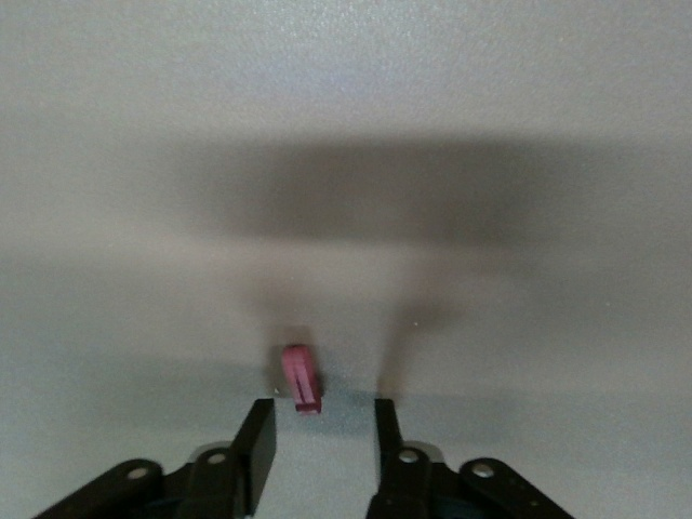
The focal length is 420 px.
whats closer to the camera the spot at pixel x=184, y=35 or the spot at pixel x=281, y=433
Options: the spot at pixel x=184, y=35 | the spot at pixel x=281, y=433
the spot at pixel x=184, y=35
Camera distance of the spot at pixel x=40, y=253?
Options: 14.1 cm | 6.7 cm | 29.9 cm | 63.3 cm
14.1 cm
Which is farther from the spot the photo was taken from, the spot at pixel x=642, y=170 or the spot at pixel x=27, y=320?
Options: the spot at pixel x=642, y=170 | the spot at pixel x=27, y=320
the spot at pixel x=27, y=320
how far away is the spot at pixel x=107, y=243 from the spot at pixel x=184, y=35
Options: 7.1 cm | 14.6 cm
7.1 cm
need distance the spot at pixel x=40, y=253 to the spot at pixel x=642, y=170
Options: 27.2 cm | 19.1 cm
19.1 cm
